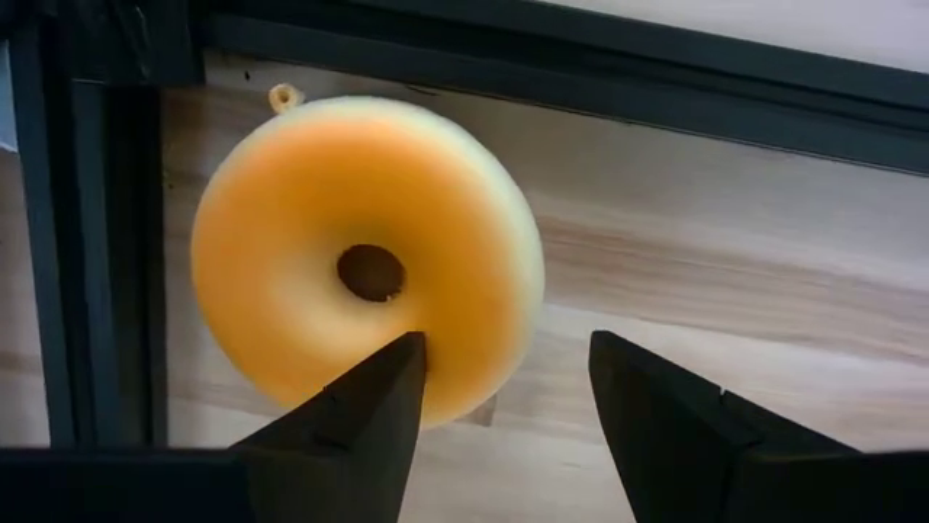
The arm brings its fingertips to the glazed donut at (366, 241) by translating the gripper 3.2 centimeters to the left, 2.5 centimeters up and 0.2 centimeters forward.
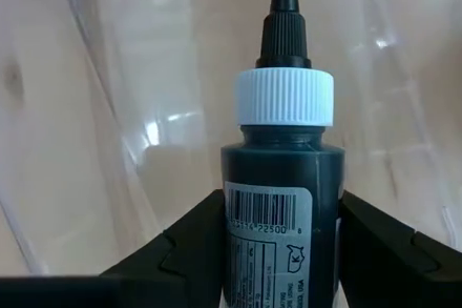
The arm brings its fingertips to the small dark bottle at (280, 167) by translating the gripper 0.2 centimeters to the left, 1.7 centimeters up and 0.6 centimeters back.
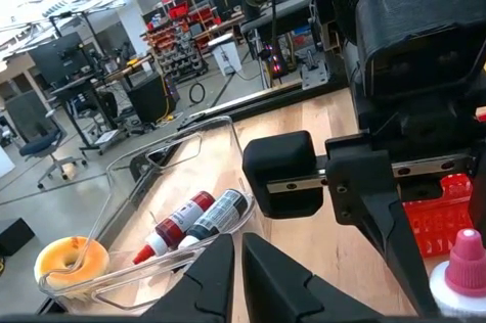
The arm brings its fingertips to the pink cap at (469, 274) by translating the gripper 8.2 centimeters to the right, 1.3 centimeters down and 0.2 centimeters forward.
